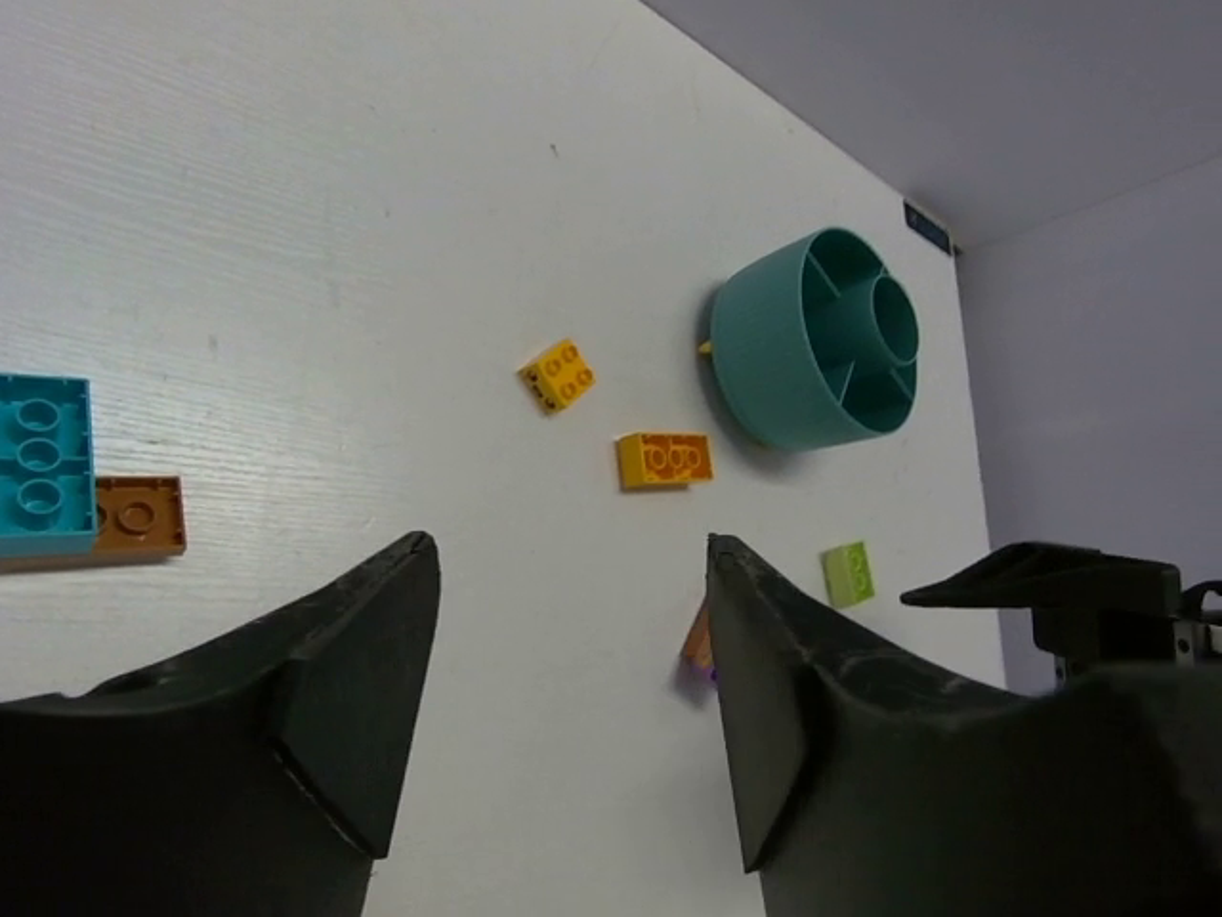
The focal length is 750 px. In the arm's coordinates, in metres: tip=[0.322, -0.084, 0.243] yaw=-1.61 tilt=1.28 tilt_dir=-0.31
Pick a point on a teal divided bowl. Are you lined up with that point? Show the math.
Teal divided bowl: pixel (812, 333)
Going straight down, the gripper lands at: (229, 623)
Error right in the picture ≈ 0.322 m
Error up in the picture ≈ 0.209 m
Picture right, in the arm's axes = (cos(yaw), sin(yaw)) = (cos(-1.61), sin(-1.61)) = (-0.039, -0.999)
Picture up, in the arm's axes = (-sin(yaw), cos(yaw)) = (0.999, -0.039)
Move = error right × picture right + error up × picture up = 0.322 × (-0.039, -0.999) + 0.209 × (0.999, -0.039) = (0.196, -0.330) m
Goal = tip + move = (0.322, -0.084) + (0.196, -0.330) = (0.518, -0.414) m
Length of the move = √(0.196² + (-0.330)²) = 0.384 m
Lined up (within 0.02 m)? 0.384 ≥ 0.02, so no
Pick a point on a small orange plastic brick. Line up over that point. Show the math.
Small orange plastic brick: pixel (655, 459)
Going straight down, the gripper lands at: (229, 623)
Error right in the picture ≈ 0.231 m
Error up in the picture ≈ 0.114 m
Picture right, in the arm's axes = (cos(yaw), sin(yaw)) = (cos(-1.61), sin(-1.61)) = (-0.039, -0.999)
Picture up, in the arm's axes = (-sin(yaw), cos(yaw)) = (0.999, -0.039)
Move = error right × picture right + error up × picture up = 0.231 × (-0.039, -0.999) + 0.114 × (0.999, -0.039) = (0.105, -0.235) m
Goal = tip + move = (0.322, -0.084) + (0.105, -0.235) = (0.427, -0.319) m
Length of the move = √(0.105² + (-0.235)²) = 0.257 m
Lined up already (within 0.02 m)? 0.257 ≥ 0.02, so no
